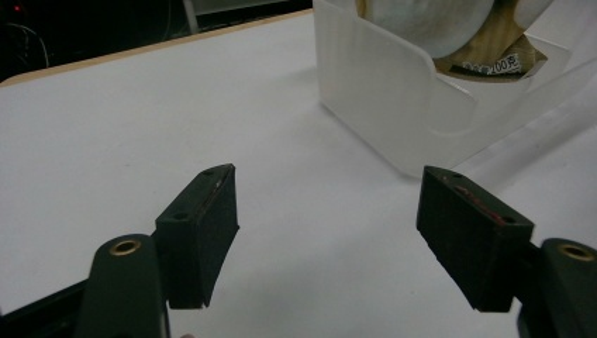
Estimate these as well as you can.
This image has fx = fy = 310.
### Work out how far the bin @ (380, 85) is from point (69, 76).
0.316 metres

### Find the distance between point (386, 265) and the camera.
0.174 metres

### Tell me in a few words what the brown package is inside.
A translucent white bin

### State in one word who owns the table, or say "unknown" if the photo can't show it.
Unknown

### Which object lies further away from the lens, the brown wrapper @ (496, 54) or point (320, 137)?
Point (320, 137)

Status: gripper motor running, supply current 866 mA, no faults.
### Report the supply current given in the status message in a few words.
866 mA

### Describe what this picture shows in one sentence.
Two dark gripper fingers are open above a white table, with a translucent white bin holding a brown package behind them.

